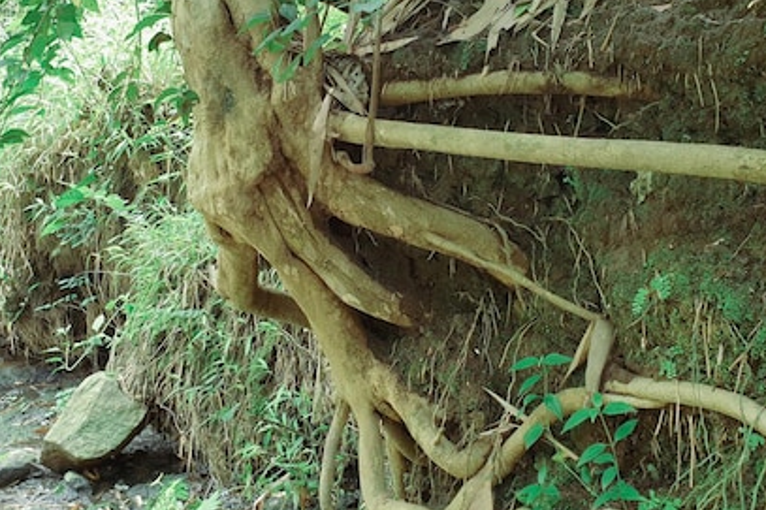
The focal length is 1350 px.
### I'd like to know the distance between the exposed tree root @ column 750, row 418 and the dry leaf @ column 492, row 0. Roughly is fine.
0.8 metres

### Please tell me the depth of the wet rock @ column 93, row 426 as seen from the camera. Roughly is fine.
3.6 metres

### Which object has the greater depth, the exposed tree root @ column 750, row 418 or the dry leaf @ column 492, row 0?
the dry leaf

